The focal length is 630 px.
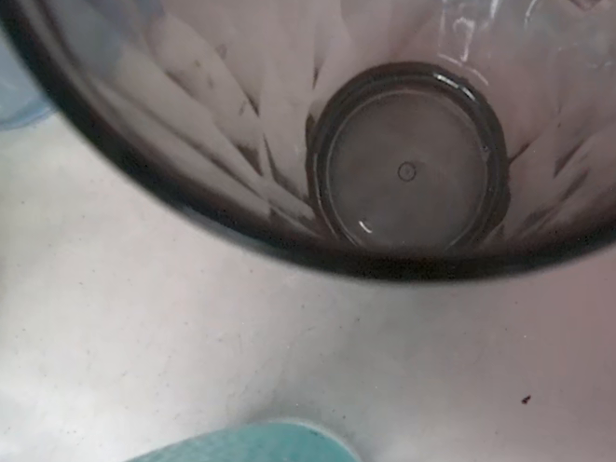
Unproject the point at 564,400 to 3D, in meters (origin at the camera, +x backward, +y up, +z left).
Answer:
(-0.177, -0.048, -0.078)

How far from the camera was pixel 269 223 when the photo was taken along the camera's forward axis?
2.18 inches

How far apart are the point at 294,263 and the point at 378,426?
5.61 inches

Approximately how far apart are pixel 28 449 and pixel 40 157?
3.26 inches

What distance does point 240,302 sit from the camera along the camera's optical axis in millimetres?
196

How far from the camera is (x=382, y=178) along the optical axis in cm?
19.5

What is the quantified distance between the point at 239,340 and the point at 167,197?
14.3cm

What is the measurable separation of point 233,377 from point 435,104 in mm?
100

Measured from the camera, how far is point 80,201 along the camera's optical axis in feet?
0.68

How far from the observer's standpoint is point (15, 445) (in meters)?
0.20

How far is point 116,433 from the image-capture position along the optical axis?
0.20 m

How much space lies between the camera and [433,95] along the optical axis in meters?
0.20

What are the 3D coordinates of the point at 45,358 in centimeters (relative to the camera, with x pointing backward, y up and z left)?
(-20.3, -3.7, 7.7)

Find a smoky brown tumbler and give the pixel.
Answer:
[405, 10]

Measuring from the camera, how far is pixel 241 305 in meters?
0.20
